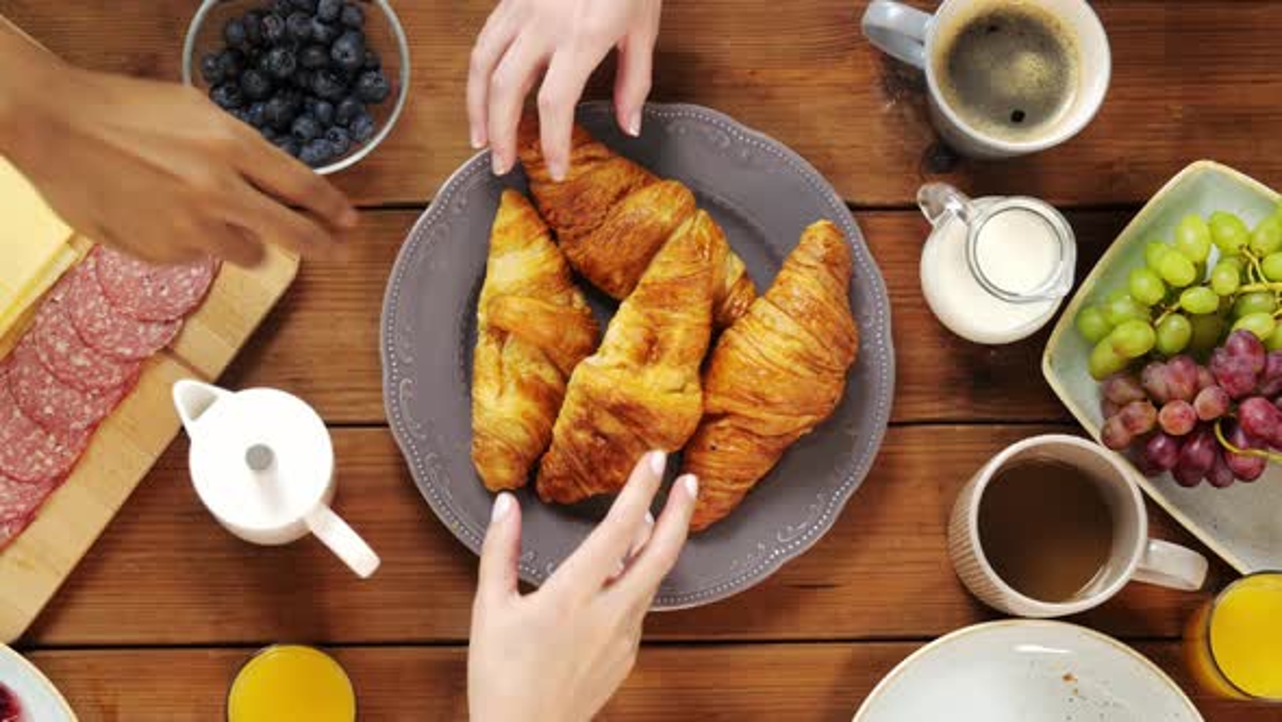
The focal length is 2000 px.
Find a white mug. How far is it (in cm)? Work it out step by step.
Pixel: (1124, 533)
Edge pixels: (950, 520), (1204, 557)
Span in the image = √((1204 − 950)² + (557 − 520)²) = 257 px
Real span ≈ 13.2 cm
Depth = focal length × real span / span in the image = 2000 × 13.2 / 257 = 102.7 cm
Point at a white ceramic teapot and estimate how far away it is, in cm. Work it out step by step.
Pixel: (266, 468)
Edge pixels: (181, 381), (370, 573)
Span in the image = √((370 − 181)² + (573 − 381)²) = 269 px
Real span ≈ 13.6 cm
Depth = focal length × real span / span in the image = 2000 × 13.6 / 269 = 101.1 cm
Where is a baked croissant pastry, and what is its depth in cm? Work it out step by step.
Pixel: (774, 372)
Edge pixels: (696, 529), (841, 238)
Span in the image = √((841 − 696)² + (529 − 238)²) = 325 px
Real span ≈ 16.6 cm
Depth = focal length × real span / span in the image = 2000 × 16.6 / 325 = 102.2 cm
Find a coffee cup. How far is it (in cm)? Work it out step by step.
Pixel: (1059, 531)
Edge pixels: (952, 514), (1204, 557)
Span in the image = √((1204 − 952)² + (557 − 514)²) = 256 px
Real span ≈ 13.4 cm
Depth = focal length × real span / span in the image = 2000 × 13.4 / 256 = 104.7 cm
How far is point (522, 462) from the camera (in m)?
1.024
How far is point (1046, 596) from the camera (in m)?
1.050
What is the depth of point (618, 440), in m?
1.011
